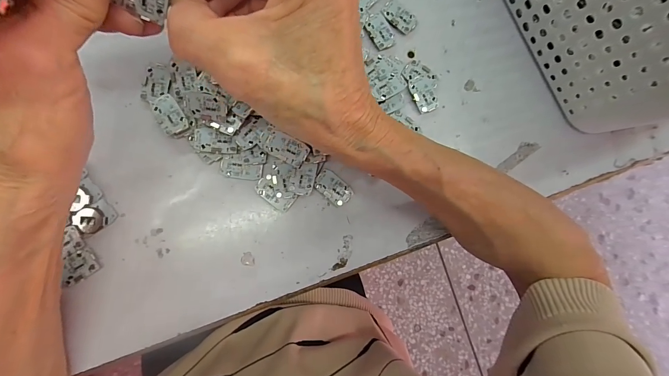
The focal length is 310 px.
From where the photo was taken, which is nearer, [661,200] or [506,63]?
[506,63]

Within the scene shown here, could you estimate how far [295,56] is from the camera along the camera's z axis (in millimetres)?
124

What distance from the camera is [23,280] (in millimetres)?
157

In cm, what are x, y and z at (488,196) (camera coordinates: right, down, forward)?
(9.2, 0.5, 18.8)

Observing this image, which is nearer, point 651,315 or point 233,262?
point 233,262

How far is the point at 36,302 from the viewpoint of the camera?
0.549 feet

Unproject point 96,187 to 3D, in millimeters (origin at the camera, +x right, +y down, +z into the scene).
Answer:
(-166, 0, 219)

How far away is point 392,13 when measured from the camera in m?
0.255

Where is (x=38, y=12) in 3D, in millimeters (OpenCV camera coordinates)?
(-110, -65, 117)

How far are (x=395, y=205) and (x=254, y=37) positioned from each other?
16.8 cm

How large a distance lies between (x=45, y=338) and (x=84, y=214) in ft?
0.253

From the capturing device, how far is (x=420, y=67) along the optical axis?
255 mm

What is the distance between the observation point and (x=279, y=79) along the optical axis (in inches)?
4.94

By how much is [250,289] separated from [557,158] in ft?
0.905

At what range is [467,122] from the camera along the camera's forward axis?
10.42 inches

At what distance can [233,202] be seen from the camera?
232 millimetres

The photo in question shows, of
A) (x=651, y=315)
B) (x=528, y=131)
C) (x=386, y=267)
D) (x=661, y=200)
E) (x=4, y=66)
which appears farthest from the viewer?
(x=661, y=200)

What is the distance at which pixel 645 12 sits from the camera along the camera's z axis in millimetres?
182

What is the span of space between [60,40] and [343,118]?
0.113m

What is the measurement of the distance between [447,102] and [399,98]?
45 millimetres

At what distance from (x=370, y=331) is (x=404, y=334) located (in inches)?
30.41

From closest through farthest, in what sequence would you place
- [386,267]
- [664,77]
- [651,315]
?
[664,77] → [386,267] → [651,315]

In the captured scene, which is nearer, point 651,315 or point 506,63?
point 506,63
